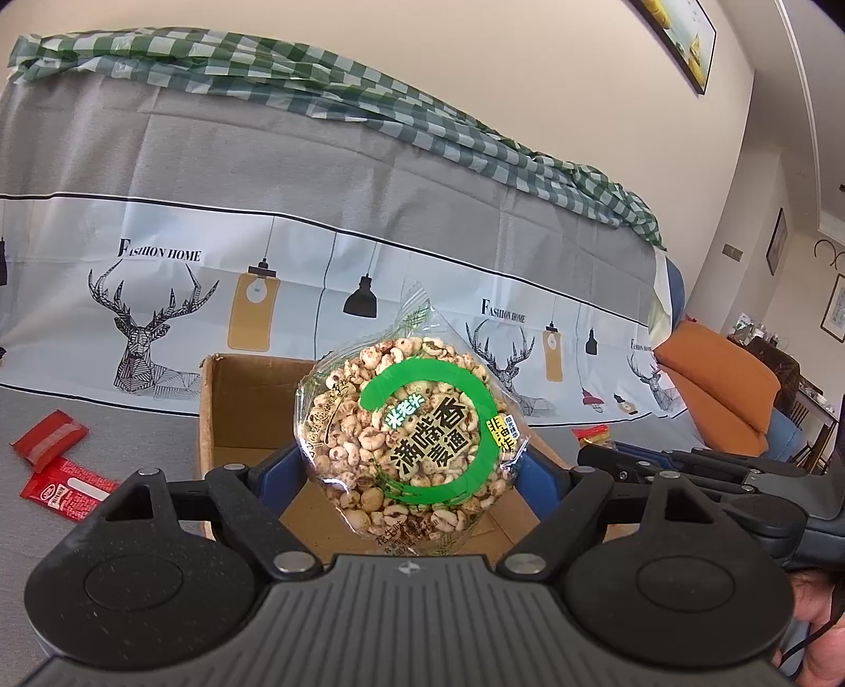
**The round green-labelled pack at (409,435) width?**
7.0 centimetres

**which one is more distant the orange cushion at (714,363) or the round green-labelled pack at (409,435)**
The orange cushion

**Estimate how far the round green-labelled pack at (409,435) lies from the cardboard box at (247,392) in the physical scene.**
23.7 centimetres

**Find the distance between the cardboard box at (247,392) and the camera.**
31.6 centimetres

